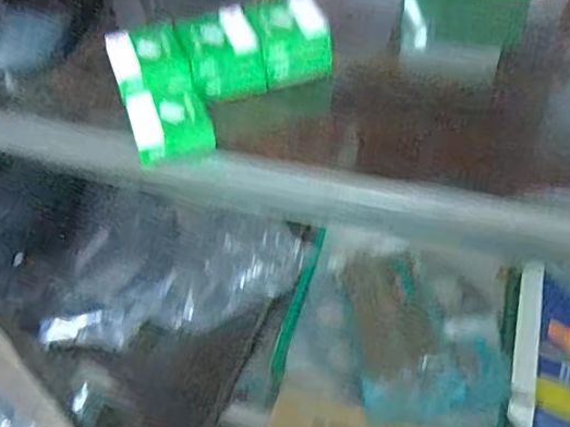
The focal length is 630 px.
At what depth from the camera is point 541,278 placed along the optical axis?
0.660 metres

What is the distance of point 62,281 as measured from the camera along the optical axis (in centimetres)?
65.4

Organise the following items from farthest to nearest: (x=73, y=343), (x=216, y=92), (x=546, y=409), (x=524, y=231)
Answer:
1. (x=524, y=231)
2. (x=73, y=343)
3. (x=546, y=409)
4. (x=216, y=92)

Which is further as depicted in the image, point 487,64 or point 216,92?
point 487,64

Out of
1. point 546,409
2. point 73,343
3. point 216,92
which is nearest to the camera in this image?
point 216,92

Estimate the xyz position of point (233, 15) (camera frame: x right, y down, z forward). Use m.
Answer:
(-0.033, -0.127, 0.399)

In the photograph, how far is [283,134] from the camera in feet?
2.311

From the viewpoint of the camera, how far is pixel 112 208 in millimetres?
689

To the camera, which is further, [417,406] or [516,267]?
[516,267]

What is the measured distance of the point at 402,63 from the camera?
65.0 cm

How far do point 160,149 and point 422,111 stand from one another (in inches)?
15.56

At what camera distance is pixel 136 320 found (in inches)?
24.85

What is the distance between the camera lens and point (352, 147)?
28.28 inches

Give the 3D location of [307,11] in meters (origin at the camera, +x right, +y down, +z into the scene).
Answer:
(0.015, -0.129, 0.398)

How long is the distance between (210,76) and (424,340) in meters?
0.384

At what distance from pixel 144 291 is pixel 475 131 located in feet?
1.265

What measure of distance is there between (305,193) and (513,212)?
229mm

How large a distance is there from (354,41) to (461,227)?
0.239 m

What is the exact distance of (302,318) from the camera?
0.695 m

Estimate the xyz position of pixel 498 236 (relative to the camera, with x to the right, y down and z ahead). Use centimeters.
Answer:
(23.6, 2.6, 69.9)

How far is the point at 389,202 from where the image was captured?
2.392 feet

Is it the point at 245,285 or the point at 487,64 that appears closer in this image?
the point at 487,64

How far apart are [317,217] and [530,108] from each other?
0.842ft
